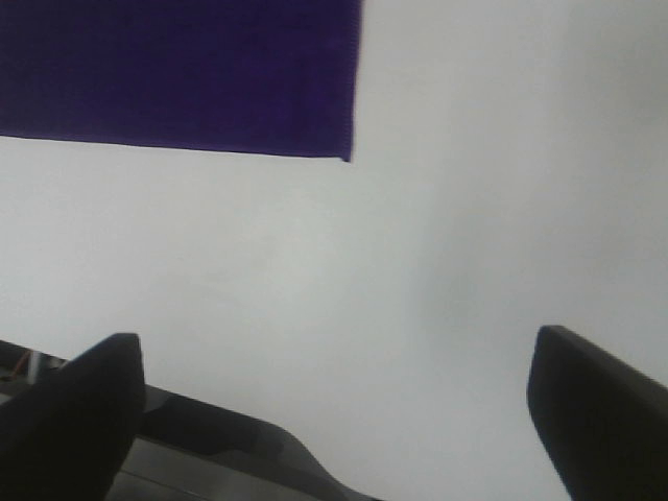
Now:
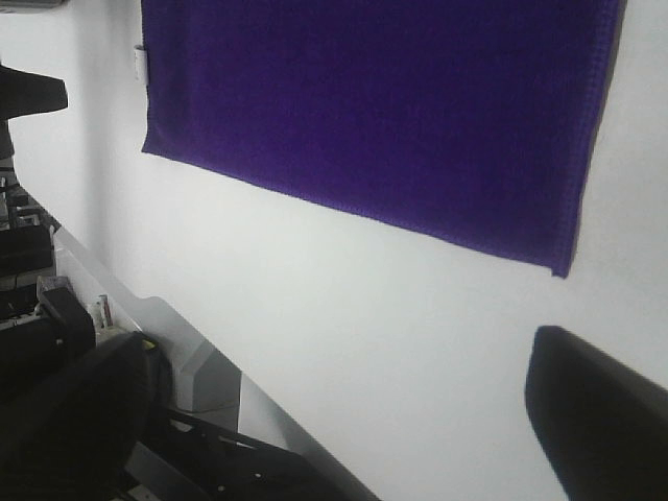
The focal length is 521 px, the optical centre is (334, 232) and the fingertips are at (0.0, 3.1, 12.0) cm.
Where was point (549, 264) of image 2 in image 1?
[340, 155]
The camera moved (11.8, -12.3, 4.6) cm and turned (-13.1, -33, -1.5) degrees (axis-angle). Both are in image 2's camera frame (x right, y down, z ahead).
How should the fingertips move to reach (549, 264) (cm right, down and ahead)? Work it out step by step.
In image 1: (340, 155)
Lens distortion: small
Corrected for the turn = (340, 155) rotated by (13.1, 33, 1.5) degrees = (701, -3)
Parallax in y = -3 - 264 = -267 px
Pixels from centre = -3 - 232 = -235 px
Depth = (focal length * move down - pixels from centre * move ahead) / parallax = (521 * (-12.3) - (-235) * 4.6) / (-267) = (-6408.3 - (-1081)) / (-267) = -5327.3 / (-267) = 20.0 cm
Right of the camera = (x - centre x) * depth / focal length = (549 - 334) * 20.0 / 521 = 8.3 cm
Down from the camera = (y - centre y) * depth / focal length = (264 - 232) * 20.0 / 521 = 1.2 cm
Offset = (right, down, depth) - fingertips = (8.3, 1.2, 20.0) - (0.0, 3.1, 12.0) = (8.3, -1.9, 8.0) cm
Between the fingers? no
